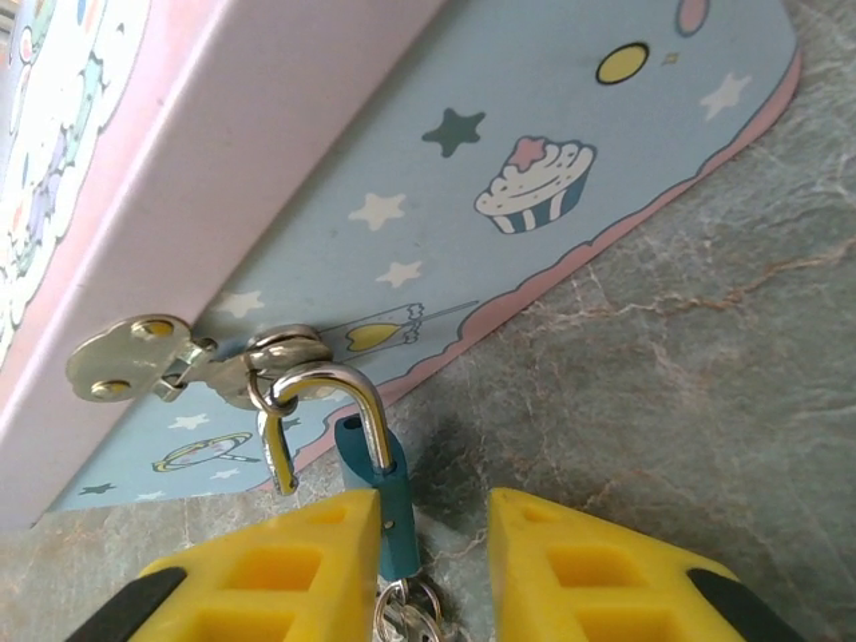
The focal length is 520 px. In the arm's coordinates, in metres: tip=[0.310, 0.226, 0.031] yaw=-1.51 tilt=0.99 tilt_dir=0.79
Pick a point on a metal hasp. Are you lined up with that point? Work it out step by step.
Metal hasp: at (135, 357)
Spot straight below the gripper: (490, 505)
Error right in the image ≈ -0.008 m
Error up in the image ≈ 0.024 m
Image right, in the arm's axes = (cos(yaw), sin(yaw)) = (cos(-1.51), sin(-1.51)) = (0.061, -0.998)
Image up, in the arm's axes = (-sin(yaw), cos(yaw)) = (0.998, 0.061)
Move = error right · image right + error up · image up = -0.008 · (0.061, -0.998) + 0.024 · (0.998, 0.061) = (0.023, 0.009) m
New position = tip + move = (0.310, 0.226) + (0.023, 0.009) = (0.333, 0.235) m
Length of the move = √(0.023² + 0.009²) = 0.025 m
Lined up (within 0.02 m)? 0.025 ≥ 0.02, so no
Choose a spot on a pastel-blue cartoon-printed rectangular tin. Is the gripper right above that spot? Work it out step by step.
Pastel-blue cartoon-printed rectangular tin: at (535, 268)
Spot straight below the gripper: (490, 505)
Error right in the image ≈ 0.021 m
Error up in the image ≈ 0.042 m
Image right, in the arm's axes = (cos(yaw), sin(yaw)) = (cos(-1.51), sin(-1.51)) = (0.061, -0.998)
Image up, in the arm's axes = (-sin(yaw), cos(yaw)) = (0.998, 0.061)
Move = error right · image right + error up · image up = 0.021 · (0.061, -0.998) + 0.042 · (0.998, 0.061) = (0.043, -0.018) m
New position = tip + move = (0.310, 0.226) + (0.043, -0.018) = (0.353, 0.208) m
Length of the move = √(0.043² + (-0.018)²) = 0.047 m
Lined up (within 0.02 m)? 0.047 ≥ 0.02, so no
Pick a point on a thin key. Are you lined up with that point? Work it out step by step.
Thin key: at (405, 618)
Spot straight below the gripper: (490, 505)
Error right in the image ≈ -0.024 m
Error up in the image ≈ -0.027 m
Image right, in the arm's axes = (cos(yaw), sin(yaw)) = (cos(-1.51), sin(-1.51)) = (0.061, -0.998)
Image up, in the arm's axes = (-sin(yaw), cos(yaw)) = (0.998, 0.061)
Move = error right · image right + error up · image up = -0.024 · (0.061, -0.998) + (-0.027) · (0.998, 0.061) = (-0.028, 0.022) m
New position = tip + move = (0.310, 0.226) + (-0.028, 0.022) = (0.282, 0.248) m
Length of the move = √((-0.028)² + 0.022²) = 0.036 m
Lined up (within 0.02 m)? 0.036 ≥ 0.02, so no
